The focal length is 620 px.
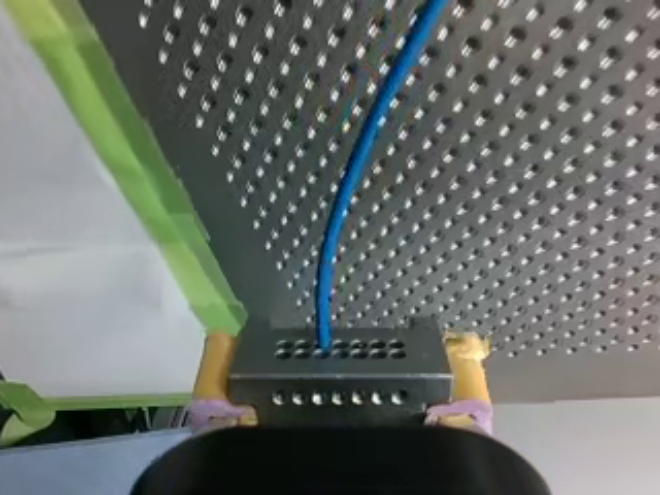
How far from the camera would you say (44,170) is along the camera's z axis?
398 mm

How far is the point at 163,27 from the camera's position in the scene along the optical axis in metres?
0.311

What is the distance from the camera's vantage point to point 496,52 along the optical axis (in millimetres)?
295

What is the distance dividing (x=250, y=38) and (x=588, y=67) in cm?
16.1

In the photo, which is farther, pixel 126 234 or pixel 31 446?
pixel 31 446

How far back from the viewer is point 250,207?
39.0 centimetres

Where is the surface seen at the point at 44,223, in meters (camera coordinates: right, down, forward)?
(-0.199, -0.016, 0.436)

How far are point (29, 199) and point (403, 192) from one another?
0.824ft

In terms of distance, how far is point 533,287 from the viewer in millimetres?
404

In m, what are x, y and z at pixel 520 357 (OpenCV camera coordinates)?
(0.142, 0.082, 0.461)

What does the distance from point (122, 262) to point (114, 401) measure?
0.224 meters

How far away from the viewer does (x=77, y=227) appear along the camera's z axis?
17.05 inches

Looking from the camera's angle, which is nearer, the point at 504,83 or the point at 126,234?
the point at 504,83

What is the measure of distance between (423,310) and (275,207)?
0.434 ft

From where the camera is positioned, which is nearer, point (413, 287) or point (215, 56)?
point (215, 56)

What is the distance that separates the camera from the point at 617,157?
0.330 meters

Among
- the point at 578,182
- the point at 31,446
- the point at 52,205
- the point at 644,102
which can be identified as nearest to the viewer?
the point at 644,102

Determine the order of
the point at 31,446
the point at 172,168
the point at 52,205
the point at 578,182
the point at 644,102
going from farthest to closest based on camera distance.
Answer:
the point at 31,446
the point at 52,205
the point at 172,168
the point at 578,182
the point at 644,102

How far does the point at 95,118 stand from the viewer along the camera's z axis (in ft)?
1.175

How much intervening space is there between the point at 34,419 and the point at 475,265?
1.664ft

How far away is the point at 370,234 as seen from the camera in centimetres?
39.1

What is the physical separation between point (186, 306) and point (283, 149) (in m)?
0.179

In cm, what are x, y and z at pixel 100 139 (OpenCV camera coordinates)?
(-13.5, -6.3, 36.9)
